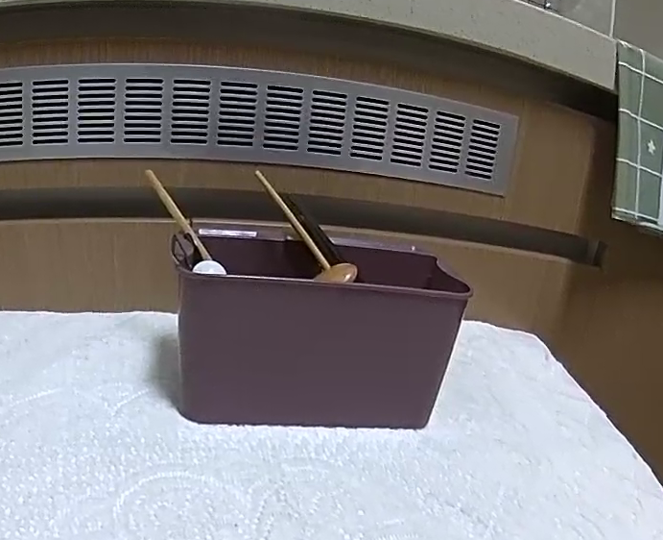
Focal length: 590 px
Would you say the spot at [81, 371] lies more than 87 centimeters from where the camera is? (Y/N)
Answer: N.
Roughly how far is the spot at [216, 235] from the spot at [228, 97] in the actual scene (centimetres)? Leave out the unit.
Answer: 13.6
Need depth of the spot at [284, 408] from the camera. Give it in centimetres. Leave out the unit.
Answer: 37.2
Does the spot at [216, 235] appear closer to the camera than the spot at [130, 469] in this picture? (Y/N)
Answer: N.
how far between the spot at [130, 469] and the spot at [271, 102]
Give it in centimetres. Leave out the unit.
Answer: 30.9
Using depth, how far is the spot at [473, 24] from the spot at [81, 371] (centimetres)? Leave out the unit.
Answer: 42.5
